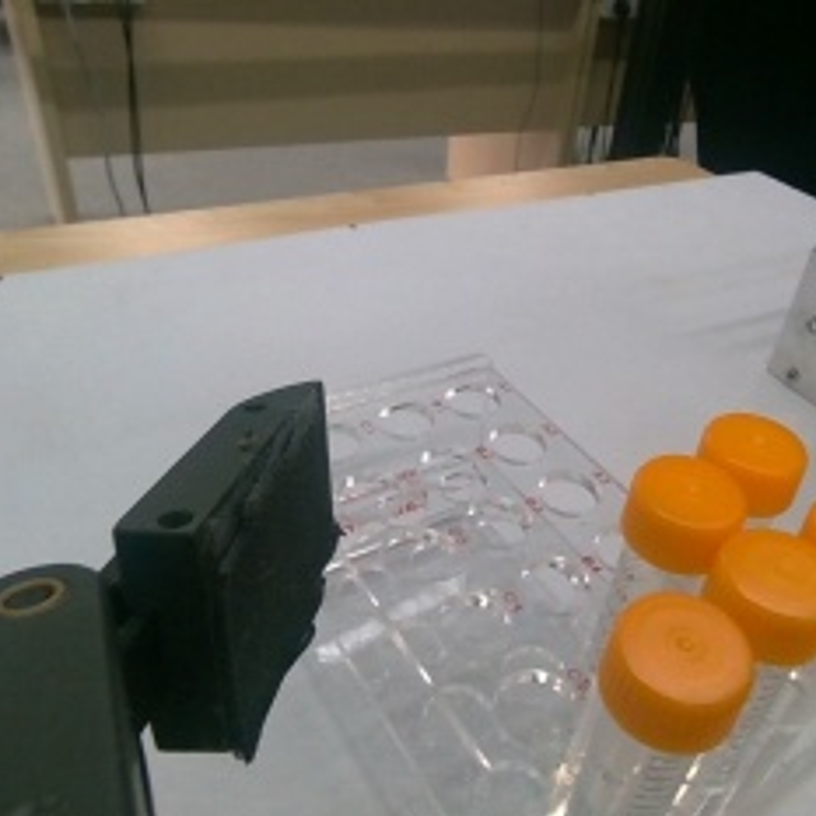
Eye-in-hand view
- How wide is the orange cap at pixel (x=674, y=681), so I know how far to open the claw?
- 2.0 cm
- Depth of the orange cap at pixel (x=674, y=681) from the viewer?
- 10.2 cm
